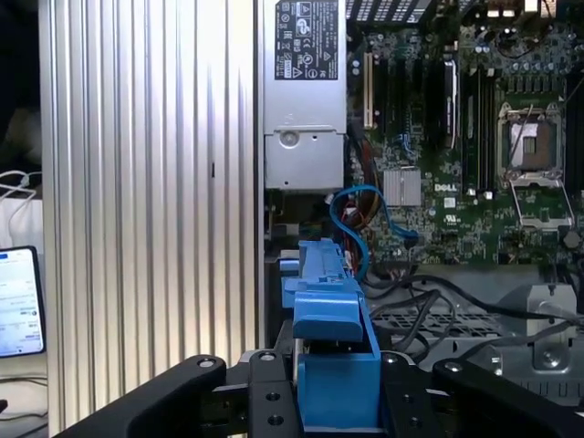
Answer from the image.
What is the depth separation between the carrier at pixel column 333, row 357 and the surface at column 270, row 53, the farther of the two? In centimetres, please.
17.2 cm.
Depth estimate for the surface at column 203, row 141, please. In centimetres, please.
45.1 cm.
Distance of the surface at column 568, row 302 from the lens? In centimetres, please.
35.2 cm.
Between the phone at pixel column 18, row 302 and the carrier at pixel column 333, row 357, what's the distance? In centimetres, please.
59.0 cm.
At what distance from the camera does the surface at column 563, row 242 appear? In centimetres, please.
43.1 cm.
Which sits in front relative to the camera, the surface at column 112, row 78 or the phone at pixel column 18, row 302?
The surface at column 112, row 78.
Determine the distance from the surface at column 112, row 78 to the surface at column 494, row 61. In centimetres, please.
46.4 cm.
